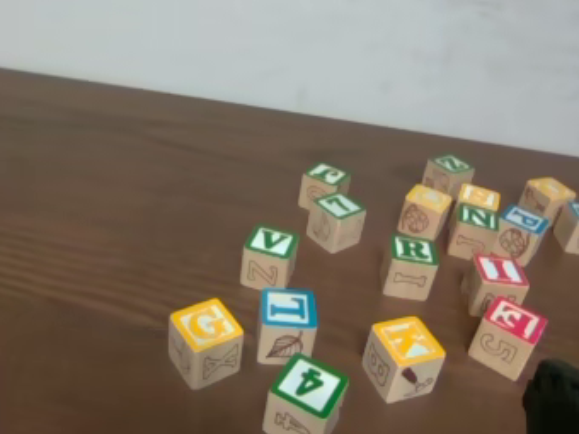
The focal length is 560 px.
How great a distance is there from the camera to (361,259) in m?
0.405

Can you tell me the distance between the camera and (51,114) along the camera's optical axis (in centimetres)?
54.2

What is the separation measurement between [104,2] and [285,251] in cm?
39.4

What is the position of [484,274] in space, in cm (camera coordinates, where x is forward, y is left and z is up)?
(36.0, -12.3, -3.6)

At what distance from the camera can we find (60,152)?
0.481 metres

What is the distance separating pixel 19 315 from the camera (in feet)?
1.038

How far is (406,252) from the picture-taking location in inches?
14.49

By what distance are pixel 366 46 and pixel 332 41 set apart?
0.117 ft

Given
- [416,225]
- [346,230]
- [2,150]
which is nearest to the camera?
[346,230]

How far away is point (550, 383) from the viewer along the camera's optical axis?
9.3cm

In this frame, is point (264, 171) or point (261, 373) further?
point (264, 171)

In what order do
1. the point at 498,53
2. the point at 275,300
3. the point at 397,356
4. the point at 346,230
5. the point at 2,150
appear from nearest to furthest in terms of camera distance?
the point at 397,356
the point at 275,300
the point at 346,230
the point at 2,150
the point at 498,53

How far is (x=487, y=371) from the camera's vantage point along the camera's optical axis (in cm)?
33.2

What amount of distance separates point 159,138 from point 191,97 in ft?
0.362

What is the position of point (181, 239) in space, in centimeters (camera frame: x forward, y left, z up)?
(39.9, 7.9, -1.6)

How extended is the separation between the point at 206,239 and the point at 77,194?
0.377ft

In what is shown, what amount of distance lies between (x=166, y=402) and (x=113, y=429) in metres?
0.029

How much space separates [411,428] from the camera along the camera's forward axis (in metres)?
0.292

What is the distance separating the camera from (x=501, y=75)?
0.577 meters

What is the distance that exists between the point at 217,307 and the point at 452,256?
7.98 inches

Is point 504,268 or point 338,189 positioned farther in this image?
point 338,189

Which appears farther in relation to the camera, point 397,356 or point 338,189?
point 338,189

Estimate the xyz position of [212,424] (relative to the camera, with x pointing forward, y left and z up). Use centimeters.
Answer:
(27.6, 3.9, -10.3)
